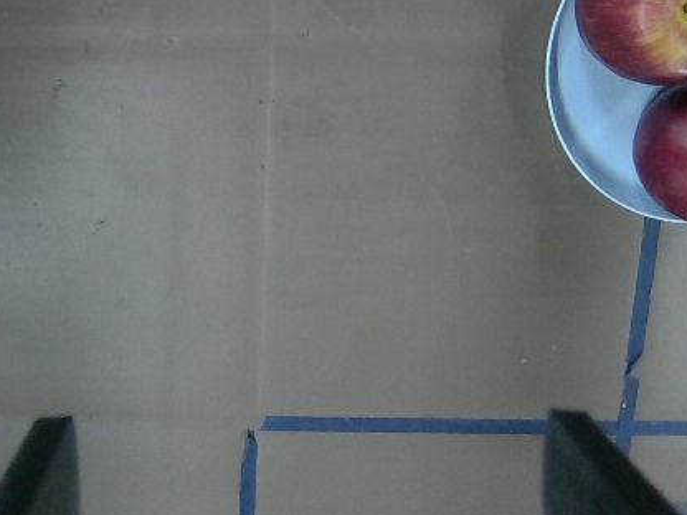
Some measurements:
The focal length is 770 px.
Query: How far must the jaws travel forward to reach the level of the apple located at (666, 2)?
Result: 217 mm
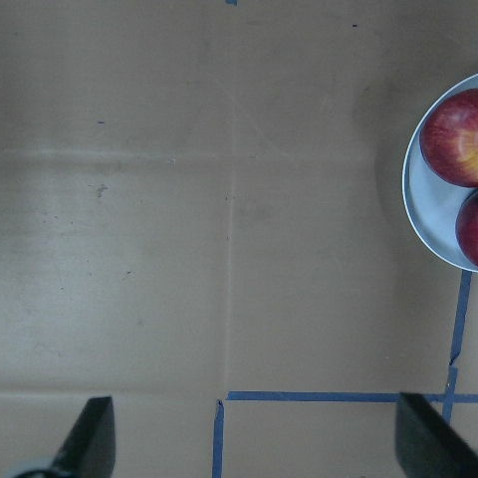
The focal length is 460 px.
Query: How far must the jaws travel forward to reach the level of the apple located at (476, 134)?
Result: 207 mm
